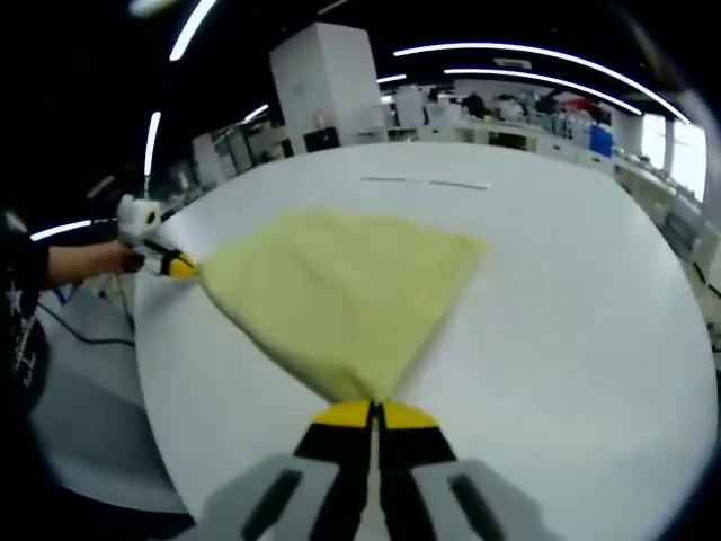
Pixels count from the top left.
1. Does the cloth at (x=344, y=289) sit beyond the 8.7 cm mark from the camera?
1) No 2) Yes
2)
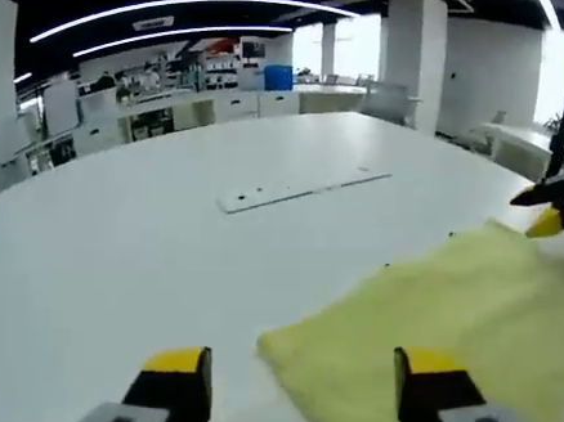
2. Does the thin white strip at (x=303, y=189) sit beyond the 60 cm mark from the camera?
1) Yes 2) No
2)
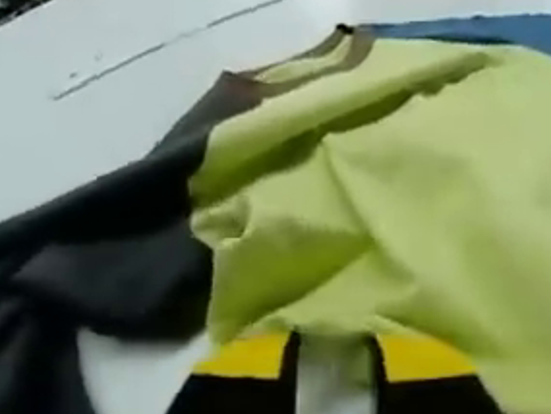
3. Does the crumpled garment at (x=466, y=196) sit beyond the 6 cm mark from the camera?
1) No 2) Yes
2)
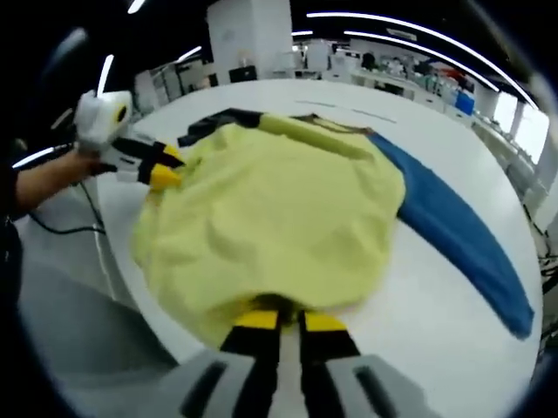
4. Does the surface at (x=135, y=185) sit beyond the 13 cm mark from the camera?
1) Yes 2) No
1)
